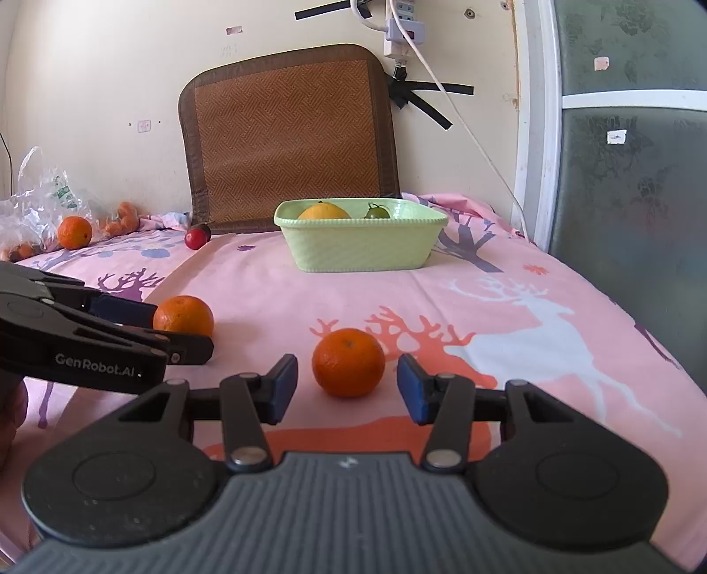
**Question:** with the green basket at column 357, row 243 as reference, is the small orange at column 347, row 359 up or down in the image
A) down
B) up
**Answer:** A)

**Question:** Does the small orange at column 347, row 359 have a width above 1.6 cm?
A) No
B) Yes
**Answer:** B)

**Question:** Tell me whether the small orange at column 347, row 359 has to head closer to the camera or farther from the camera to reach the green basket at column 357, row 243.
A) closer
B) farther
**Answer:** B)

